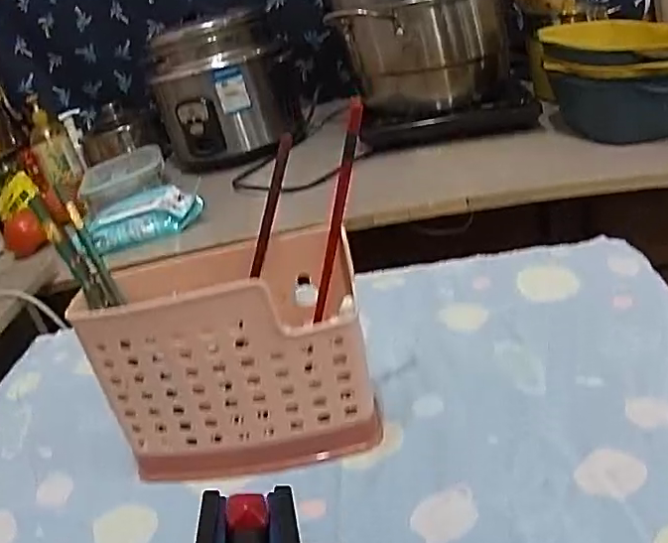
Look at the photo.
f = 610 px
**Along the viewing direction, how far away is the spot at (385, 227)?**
approx. 76.3 centimeters

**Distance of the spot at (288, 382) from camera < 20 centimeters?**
no

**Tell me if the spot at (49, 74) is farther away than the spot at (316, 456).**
yes

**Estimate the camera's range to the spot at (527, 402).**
approx. 42.3 centimeters

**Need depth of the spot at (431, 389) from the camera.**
approx. 45.9 centimeters

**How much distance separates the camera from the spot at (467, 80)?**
approx. 88.0 centimeters

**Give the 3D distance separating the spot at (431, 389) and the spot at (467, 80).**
approx. 57.8 centimeters

